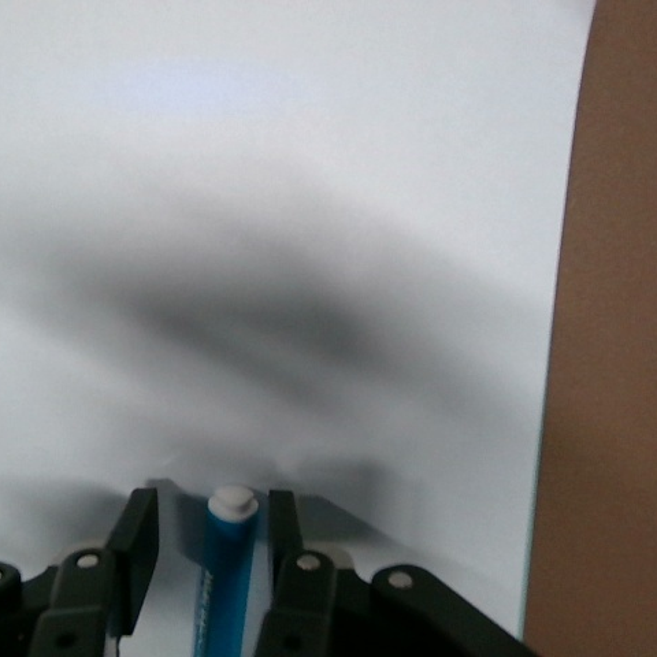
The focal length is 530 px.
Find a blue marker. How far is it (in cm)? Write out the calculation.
Location: (230, 516)
Endpoints: (203, 569), (249, 574)
Size in pixels = √((249 − 203)² + (574 − 569)²) = 46 px
Real size ≈ 1.4 cm
Distance from the camera = focal length × real size / size in pixels = 530 × 1.4 / 46 = 16.1 cm
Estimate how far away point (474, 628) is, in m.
0.096
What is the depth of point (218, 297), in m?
0.156
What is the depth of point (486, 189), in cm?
14.6
